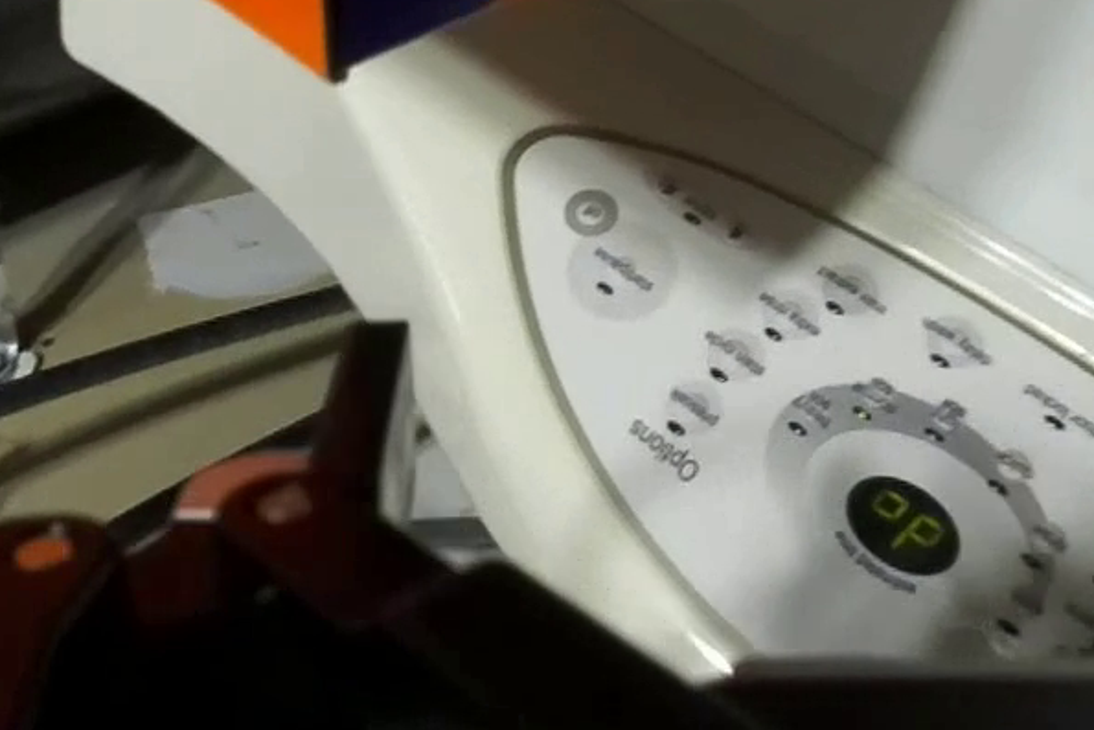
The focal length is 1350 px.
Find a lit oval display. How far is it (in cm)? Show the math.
Pixel: (901, 524)
Edges: (859, 483), (945, 568)
Size in the image = sqrt((945 - 859)**2 + (568 - 483)**2) = 121 px
Actual size ~ 3.3 cm
Distance from the camera = focal length * actual size / size in the image = 1350 * 3.3 / 121 = 36.8 cm
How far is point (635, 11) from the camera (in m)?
0.51
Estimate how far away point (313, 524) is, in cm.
11.2
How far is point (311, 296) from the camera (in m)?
0.84
